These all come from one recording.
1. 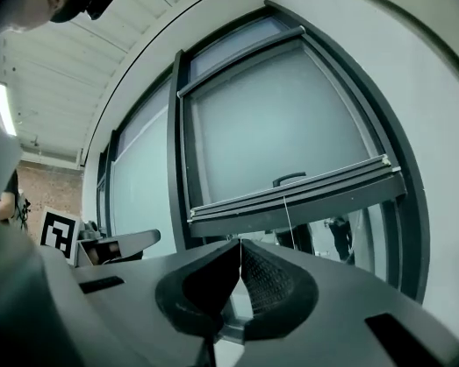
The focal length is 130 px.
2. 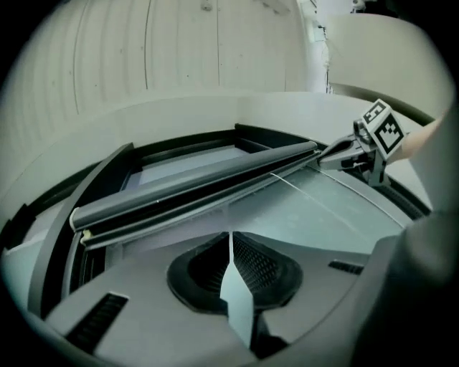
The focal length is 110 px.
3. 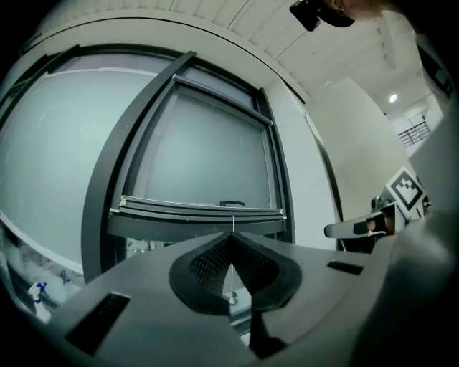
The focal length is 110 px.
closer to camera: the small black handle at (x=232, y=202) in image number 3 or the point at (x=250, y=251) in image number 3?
point at (x=250, y=251) in image number 3
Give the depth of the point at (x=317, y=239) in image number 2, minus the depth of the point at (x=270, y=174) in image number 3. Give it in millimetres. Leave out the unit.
-568
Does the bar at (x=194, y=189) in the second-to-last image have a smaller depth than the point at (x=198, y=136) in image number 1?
yes
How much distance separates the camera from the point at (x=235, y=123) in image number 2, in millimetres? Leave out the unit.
927
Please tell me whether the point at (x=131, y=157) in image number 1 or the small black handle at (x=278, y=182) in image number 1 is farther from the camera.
point at (x=131, y=157) in image number 1
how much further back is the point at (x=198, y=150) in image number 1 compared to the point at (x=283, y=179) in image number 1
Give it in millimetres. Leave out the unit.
259
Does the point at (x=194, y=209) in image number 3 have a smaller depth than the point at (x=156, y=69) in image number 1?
yes
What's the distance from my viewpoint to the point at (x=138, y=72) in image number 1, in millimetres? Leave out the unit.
997
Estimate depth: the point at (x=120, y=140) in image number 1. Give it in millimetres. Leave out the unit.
1639
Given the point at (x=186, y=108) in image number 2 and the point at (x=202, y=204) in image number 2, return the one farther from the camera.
point at (x=186, y=108) in image number 2
